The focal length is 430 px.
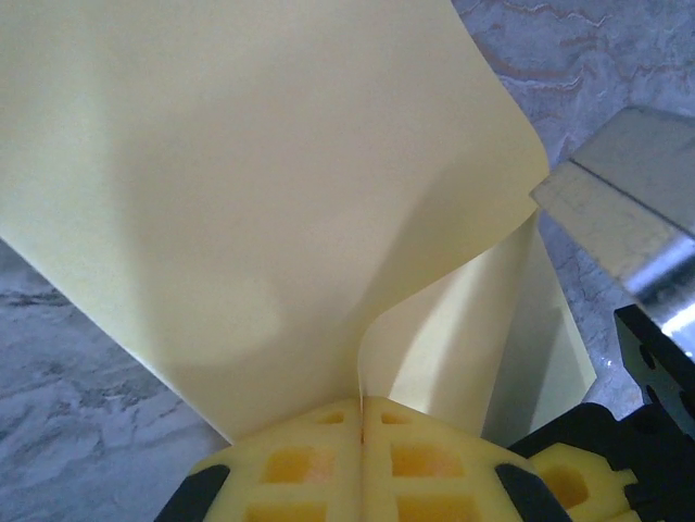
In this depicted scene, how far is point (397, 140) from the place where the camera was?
0.305 ft

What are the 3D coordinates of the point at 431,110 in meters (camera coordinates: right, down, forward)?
(0.018, -0.035, 0.098)

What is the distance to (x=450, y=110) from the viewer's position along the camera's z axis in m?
0.10

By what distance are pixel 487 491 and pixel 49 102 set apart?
0.08m

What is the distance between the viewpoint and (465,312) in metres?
0.11

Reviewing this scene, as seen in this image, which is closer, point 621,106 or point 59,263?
point 59,263

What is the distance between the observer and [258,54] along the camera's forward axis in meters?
0.07

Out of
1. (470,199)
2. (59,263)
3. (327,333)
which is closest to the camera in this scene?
(59,263)

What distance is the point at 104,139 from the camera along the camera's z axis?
0.06 meters

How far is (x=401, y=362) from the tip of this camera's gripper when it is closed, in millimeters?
16

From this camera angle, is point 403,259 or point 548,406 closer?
point 403,259

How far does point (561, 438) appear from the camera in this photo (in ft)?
0.34

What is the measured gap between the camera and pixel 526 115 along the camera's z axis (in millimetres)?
119

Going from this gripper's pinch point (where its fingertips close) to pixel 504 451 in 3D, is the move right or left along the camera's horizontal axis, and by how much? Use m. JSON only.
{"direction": "right", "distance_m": 0.022}

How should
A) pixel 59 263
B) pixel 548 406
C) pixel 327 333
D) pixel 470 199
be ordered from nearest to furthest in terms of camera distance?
pixel 59 263 → pixel 327 333 → pixel 470 199 → pixel 548 406

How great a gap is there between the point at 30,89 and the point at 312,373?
6.4 centimetres

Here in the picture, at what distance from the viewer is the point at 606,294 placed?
15.7cm

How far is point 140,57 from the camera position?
63 millimetres

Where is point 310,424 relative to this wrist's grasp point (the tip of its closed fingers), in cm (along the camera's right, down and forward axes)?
(-0.9, -0.6, -1.7)

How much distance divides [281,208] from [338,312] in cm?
2.4

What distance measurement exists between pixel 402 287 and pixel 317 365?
1.04 inches

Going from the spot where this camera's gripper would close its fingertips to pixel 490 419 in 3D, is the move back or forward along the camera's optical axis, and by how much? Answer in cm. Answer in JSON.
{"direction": "forward", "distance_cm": 2.8}

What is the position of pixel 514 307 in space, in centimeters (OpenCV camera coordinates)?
(4.7, 1.3, 12.3)

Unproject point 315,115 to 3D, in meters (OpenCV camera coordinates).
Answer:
(-0.007, -0.028, 0.081)

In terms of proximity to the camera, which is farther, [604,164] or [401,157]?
[401,157]

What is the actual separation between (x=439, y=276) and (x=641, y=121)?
0.05 m
